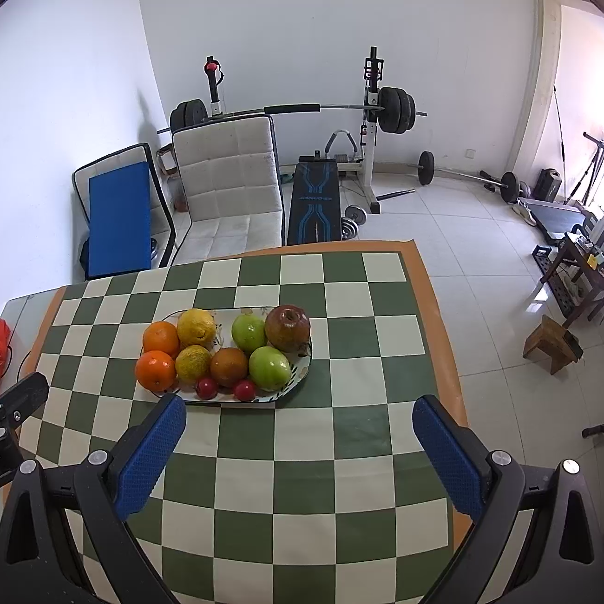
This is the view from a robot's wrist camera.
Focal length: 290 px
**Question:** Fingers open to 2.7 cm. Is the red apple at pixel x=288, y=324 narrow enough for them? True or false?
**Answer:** False

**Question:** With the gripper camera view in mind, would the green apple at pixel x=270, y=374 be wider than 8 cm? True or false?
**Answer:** False

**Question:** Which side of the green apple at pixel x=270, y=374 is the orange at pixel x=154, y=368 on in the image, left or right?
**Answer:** left

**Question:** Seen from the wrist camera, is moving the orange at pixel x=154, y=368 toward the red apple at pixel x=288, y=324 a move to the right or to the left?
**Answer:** right

